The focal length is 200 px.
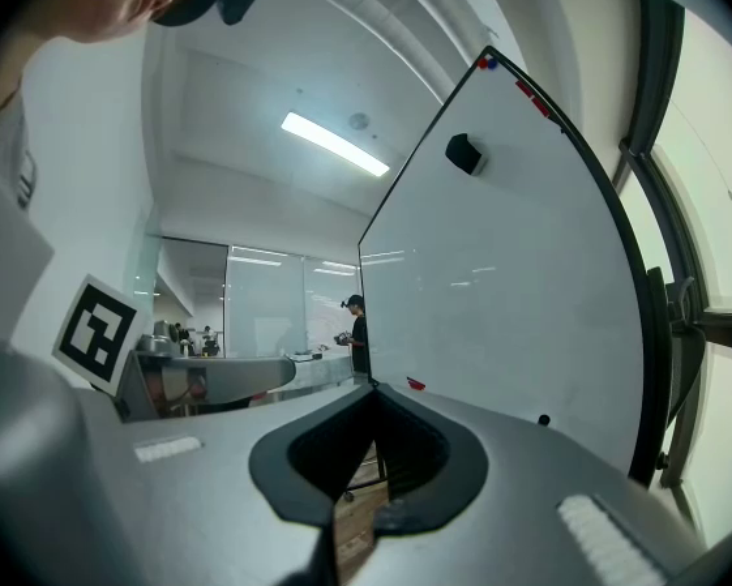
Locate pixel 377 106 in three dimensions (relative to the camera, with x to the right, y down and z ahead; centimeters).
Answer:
(9.6, -185.5, 150.4)

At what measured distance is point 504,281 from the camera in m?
0.324

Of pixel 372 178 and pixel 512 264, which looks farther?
pixel 372 178

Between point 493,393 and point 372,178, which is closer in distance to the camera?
point 493,393

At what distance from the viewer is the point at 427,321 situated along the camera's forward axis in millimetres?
582

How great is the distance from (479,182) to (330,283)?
2.773m

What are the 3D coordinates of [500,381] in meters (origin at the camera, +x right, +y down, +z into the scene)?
(0.271, 0.183, 0.332)

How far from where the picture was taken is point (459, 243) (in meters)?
0.432

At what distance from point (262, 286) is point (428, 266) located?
242.8cm

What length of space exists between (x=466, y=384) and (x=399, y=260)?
0.481 meters

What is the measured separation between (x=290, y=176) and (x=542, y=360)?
3.138 meters

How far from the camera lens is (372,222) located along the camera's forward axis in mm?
1004

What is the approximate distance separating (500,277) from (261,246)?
277.8 cm

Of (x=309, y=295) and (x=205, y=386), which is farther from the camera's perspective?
(x=309, y=295)

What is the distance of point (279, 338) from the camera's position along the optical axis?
2445mm

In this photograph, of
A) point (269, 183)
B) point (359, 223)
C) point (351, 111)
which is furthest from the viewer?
point (359, 223)

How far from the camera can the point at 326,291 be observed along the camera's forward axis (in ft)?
9.677

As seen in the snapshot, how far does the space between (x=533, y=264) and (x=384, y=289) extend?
0.662 meters

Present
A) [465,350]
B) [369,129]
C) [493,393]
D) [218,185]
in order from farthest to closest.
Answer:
[218,185], [369,129], [465,350], [493,393]

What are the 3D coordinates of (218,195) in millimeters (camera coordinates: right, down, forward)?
(-1983, -1289, 2129)

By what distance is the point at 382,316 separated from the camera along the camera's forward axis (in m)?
0.924

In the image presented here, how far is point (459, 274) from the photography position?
44.0 cm

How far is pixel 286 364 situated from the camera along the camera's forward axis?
162mm
